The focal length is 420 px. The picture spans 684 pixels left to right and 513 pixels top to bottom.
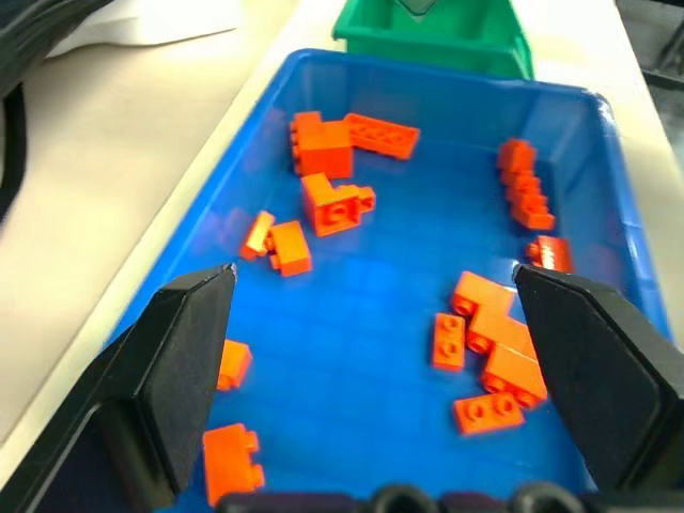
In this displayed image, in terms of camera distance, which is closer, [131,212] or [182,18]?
[131,212]

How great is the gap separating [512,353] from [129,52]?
17.07 inches

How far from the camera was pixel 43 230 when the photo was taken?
0.273 metres

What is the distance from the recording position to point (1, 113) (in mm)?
319

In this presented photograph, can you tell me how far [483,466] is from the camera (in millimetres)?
192

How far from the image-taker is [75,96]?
36.3 cm

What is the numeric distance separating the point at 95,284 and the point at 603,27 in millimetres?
592

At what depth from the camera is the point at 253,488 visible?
17.7cm

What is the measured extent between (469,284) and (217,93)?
0.916ft

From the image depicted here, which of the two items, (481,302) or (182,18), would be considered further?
(182,18)

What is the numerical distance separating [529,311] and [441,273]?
6.42 inches

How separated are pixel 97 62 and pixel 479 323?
41.6cm

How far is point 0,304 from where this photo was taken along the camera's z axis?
0.240 m

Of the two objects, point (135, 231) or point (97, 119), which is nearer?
point (135, 231)

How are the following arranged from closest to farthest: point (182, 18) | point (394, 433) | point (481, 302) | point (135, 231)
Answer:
point (394, 433) → point (481, 302) → point (135, 231) → point (182, 18)

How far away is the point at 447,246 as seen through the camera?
0.886ft

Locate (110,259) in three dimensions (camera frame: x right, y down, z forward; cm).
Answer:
(-14.4, 0.0, 26.1)

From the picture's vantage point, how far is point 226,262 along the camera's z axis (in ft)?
0.794

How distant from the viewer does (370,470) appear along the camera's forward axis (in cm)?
19.0

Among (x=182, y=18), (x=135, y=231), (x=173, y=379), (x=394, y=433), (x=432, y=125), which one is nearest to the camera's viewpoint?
(x=173, y=379)

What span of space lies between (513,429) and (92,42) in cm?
48.0

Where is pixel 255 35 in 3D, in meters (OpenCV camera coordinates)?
(-0.091, -0.236, 0.442)

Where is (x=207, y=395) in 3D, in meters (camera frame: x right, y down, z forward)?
(-0.027, 0.027, 0.083)
